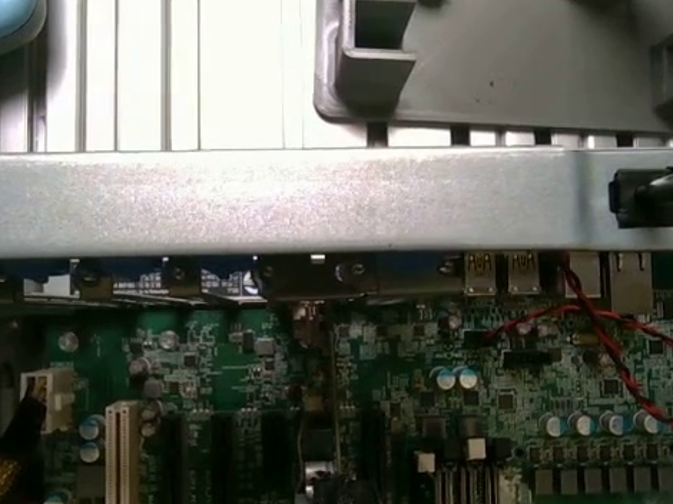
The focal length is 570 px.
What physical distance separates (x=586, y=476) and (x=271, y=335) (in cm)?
14.2

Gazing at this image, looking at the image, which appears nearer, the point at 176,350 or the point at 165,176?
the point at 165,176

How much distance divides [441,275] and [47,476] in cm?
18.7

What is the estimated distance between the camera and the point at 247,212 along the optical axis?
0.285 ft

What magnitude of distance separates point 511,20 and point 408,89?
0.060 meters

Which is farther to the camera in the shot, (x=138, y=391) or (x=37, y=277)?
(x=138, y=391)

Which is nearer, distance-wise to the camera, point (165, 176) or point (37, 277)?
point (165, 176)

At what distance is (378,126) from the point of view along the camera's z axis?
0.270 meters

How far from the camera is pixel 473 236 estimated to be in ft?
0.295

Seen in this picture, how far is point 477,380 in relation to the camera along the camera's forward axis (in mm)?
239

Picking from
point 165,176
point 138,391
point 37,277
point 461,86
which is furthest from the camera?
point 461,86

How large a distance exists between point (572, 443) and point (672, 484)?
43mm

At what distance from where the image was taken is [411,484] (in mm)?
230

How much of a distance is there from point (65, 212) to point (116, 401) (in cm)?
16.4

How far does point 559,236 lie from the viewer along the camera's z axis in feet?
0.300

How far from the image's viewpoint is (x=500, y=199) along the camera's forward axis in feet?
0.298

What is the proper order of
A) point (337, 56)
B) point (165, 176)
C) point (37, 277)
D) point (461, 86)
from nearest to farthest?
1. point (165, 176)
2. point (37, 277)
3. point (337, 56)
4. point (461, 86)

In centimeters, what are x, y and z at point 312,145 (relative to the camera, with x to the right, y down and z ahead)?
(-1.1, -4.9, 26.6)

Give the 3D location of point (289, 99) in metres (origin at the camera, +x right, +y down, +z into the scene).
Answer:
(-0.022, -0.071, 0.267)

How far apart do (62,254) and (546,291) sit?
0.197m

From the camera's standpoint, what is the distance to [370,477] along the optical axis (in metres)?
0.229

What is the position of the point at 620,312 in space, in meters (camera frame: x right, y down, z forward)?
(0.107, 0.023, 0.217)

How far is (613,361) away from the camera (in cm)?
24.3
